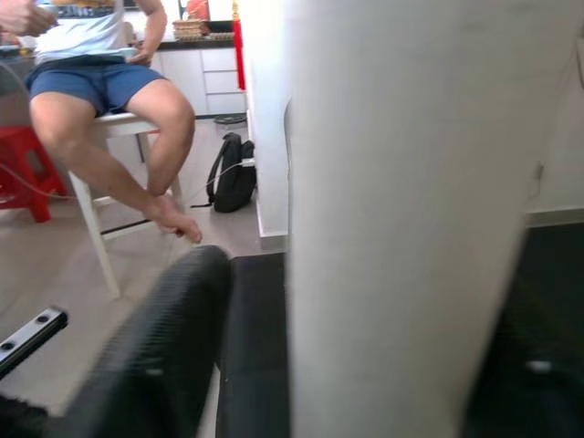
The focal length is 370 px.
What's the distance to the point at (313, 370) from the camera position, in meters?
0.068

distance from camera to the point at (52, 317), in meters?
0.279

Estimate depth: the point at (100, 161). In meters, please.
1.057

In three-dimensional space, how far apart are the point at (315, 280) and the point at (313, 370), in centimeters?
1.9

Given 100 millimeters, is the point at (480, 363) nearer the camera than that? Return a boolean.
true

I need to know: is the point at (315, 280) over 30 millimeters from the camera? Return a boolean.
true

